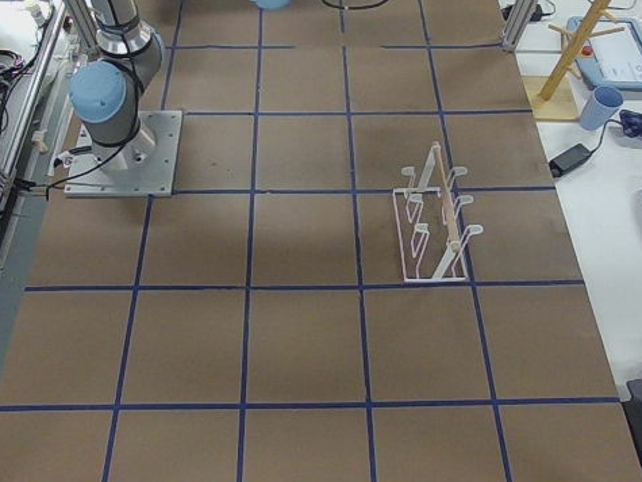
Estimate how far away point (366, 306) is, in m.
1.041
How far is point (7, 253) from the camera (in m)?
2.002
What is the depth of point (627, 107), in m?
1.391
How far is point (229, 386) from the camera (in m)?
0.963
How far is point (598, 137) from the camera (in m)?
1.349
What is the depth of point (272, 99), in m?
1.320
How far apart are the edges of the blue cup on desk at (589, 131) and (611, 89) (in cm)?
11.8
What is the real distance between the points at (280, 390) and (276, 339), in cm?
10.0
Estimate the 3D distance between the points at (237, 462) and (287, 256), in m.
0.416
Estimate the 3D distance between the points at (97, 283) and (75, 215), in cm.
19.0
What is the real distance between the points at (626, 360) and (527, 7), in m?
0.880
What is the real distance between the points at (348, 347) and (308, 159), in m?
0.468
